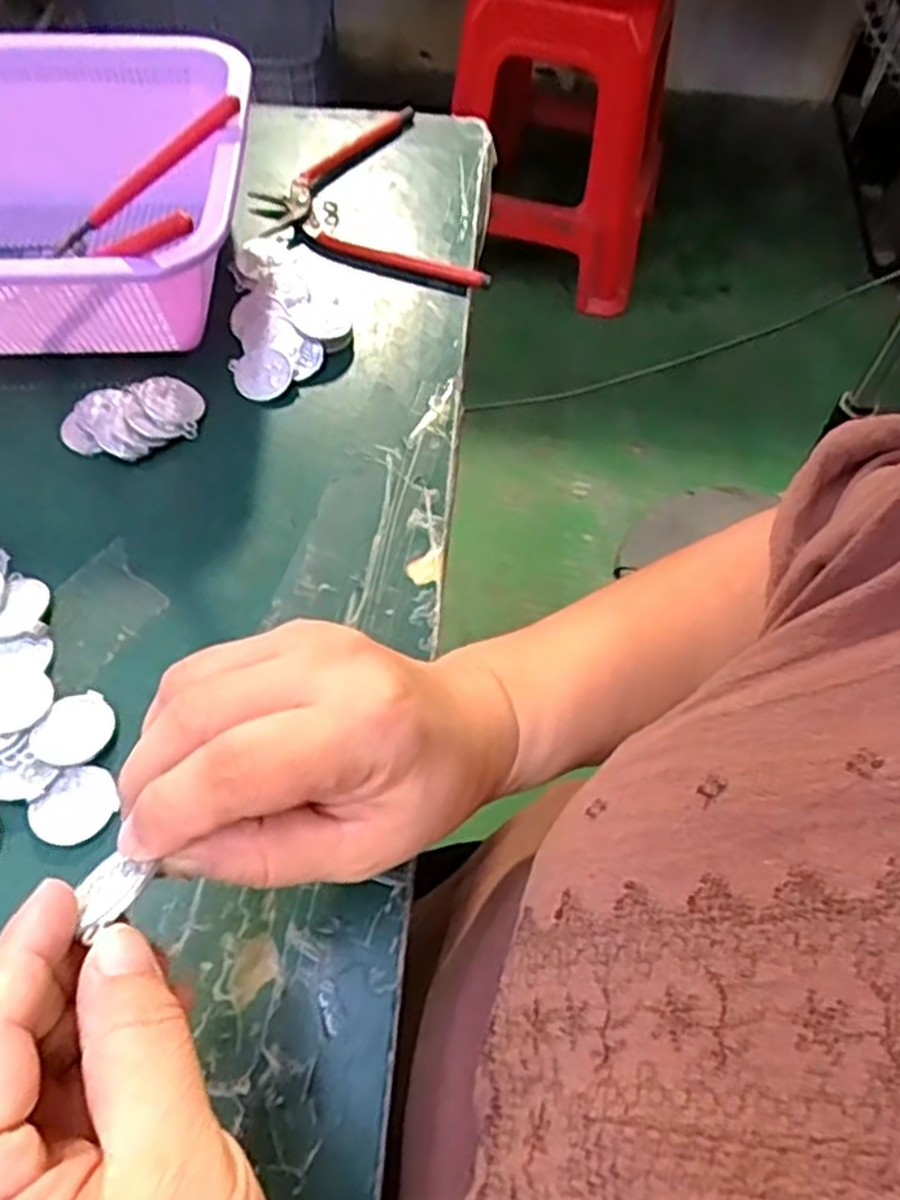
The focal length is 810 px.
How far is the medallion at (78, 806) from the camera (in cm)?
29.2
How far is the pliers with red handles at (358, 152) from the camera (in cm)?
47.1
